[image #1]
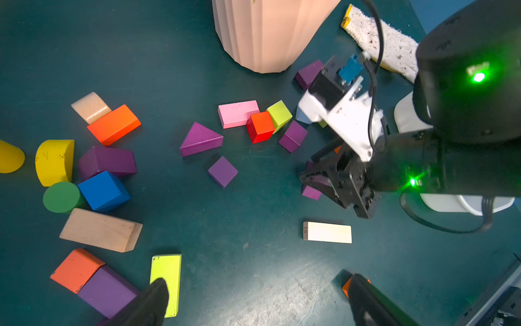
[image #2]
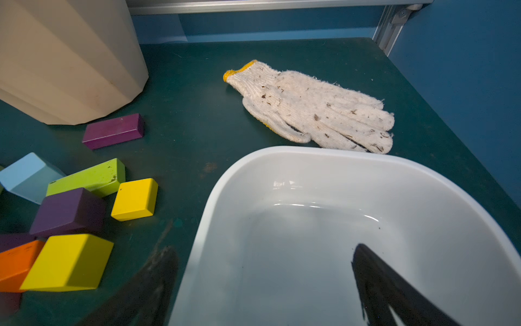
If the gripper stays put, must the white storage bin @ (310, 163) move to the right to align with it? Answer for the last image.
No

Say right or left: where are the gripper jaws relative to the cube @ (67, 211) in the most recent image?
Right

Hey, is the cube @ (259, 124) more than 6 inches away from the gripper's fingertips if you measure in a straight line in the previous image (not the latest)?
Yes

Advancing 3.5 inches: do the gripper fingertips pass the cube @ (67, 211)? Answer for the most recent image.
Yes

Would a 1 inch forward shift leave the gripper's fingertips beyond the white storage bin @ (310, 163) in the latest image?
No

